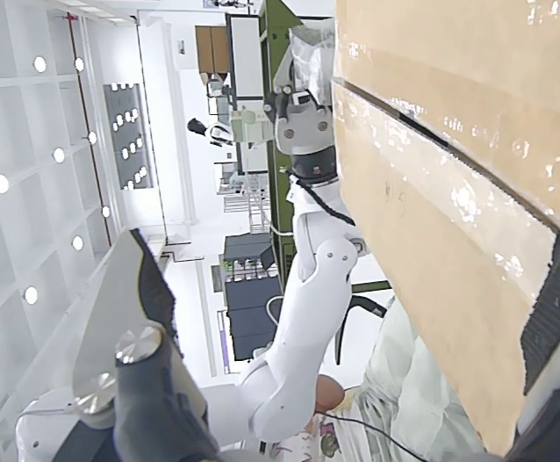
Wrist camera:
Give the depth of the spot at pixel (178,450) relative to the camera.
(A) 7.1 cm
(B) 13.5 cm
A
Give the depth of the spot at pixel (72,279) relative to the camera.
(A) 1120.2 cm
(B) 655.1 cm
B
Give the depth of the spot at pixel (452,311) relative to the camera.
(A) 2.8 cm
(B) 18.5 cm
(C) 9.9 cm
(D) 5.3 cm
B
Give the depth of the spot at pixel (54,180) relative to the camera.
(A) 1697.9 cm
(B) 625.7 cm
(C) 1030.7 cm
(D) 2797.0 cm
B
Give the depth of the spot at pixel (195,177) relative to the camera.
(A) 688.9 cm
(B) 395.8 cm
A
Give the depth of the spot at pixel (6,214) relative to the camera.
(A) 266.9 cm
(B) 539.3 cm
B
